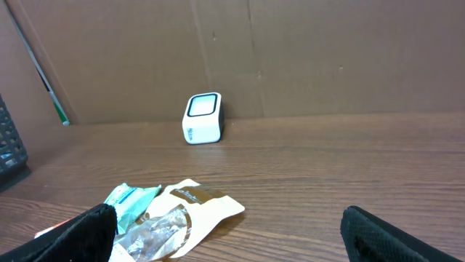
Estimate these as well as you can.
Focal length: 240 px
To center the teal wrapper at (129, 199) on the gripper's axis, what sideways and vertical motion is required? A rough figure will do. left: 16 centimetres / down: 18 centimetres
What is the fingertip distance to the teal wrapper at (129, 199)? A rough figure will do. 33 centimetres
